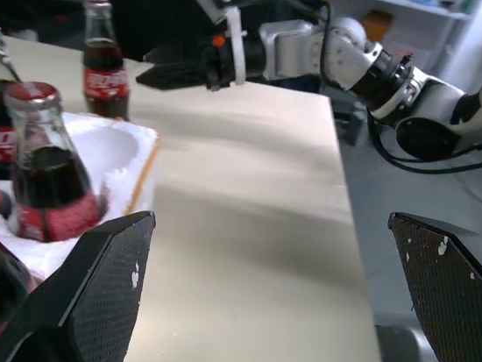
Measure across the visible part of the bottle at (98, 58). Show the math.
Actual size: about 4.4 cm
Edges: (83, 59), (122, 58)
Apparent size = sqrt((122 - 83)^2 + (59 - 58)^2) = 39 px
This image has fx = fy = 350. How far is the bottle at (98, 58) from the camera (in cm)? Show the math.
Depth = focal length * actual size / apparent size = 350 * 4.4 / 39 = 39.5 cm
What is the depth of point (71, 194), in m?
0.226
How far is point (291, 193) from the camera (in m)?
0.444
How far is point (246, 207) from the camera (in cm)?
40.9
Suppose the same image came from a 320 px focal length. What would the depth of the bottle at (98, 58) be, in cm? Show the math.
Depth = focal length * actual size / apparent size = 320 * 4.4 / 39 = 36.1 cm
